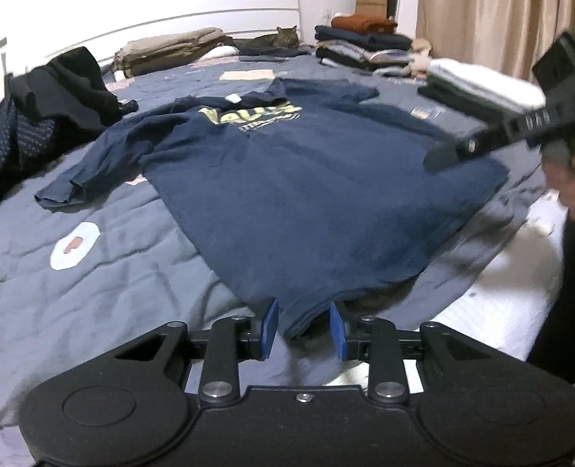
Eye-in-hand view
Which of these is closer to the viewer: the point at 288,190 or the point at 291,38? -> The point at 288,190.
Depth ordering question: the point at 376,244 in front of the point at 343,183 relative to the camera? -> Yep.
What's the camera depth reading for the point at 178,115? Roughly is fine. -> ~18 inches.
How much more depth does the point at 325,336 have than the point at 438,367? Roughly is fine. -> ~5 inches.
How much is the distance from the point at 325,336 to the point at 343,183? Roughly is fine. -> ~7 inches.
